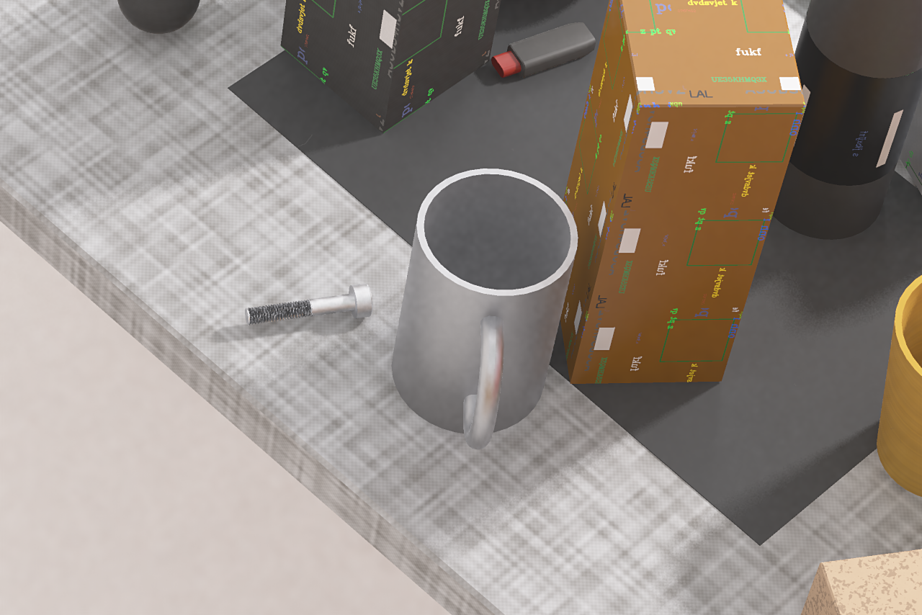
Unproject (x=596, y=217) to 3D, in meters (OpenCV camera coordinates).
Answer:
(0.058, -0.039, 1.504)

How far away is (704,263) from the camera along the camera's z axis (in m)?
1.507

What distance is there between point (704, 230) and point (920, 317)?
0.114 metres

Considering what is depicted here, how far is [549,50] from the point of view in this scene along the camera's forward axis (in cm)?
167.5

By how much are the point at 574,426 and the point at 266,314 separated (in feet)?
0.479

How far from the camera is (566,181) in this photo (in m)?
1.640

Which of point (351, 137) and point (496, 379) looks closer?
point (496, 379)

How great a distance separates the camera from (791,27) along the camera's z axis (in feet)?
5.638

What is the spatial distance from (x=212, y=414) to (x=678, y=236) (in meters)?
1.200

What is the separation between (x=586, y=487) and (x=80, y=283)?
0.253 meters

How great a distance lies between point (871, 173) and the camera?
5.262ft

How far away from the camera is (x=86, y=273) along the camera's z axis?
5.210 feet

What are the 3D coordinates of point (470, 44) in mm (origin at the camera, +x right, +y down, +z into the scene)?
(4, -124, 1651)

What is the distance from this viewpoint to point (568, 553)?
1.514 metres

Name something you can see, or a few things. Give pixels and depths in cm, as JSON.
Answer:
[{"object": "mug", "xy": [472, 330], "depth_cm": 148.6}, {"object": "plug", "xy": [545, 50], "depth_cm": 167.4}]

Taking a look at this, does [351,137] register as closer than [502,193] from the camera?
No

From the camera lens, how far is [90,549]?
2.564m

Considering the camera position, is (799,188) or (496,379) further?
(799,188)
